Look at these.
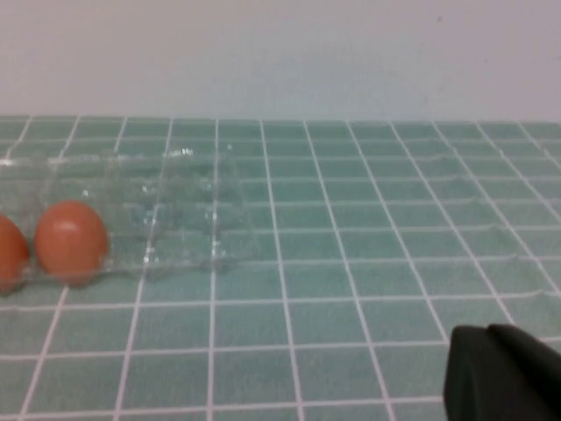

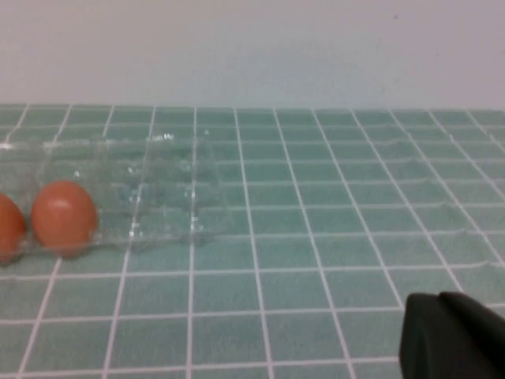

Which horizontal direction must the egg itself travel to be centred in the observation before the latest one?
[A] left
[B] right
B

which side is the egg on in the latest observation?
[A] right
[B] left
B

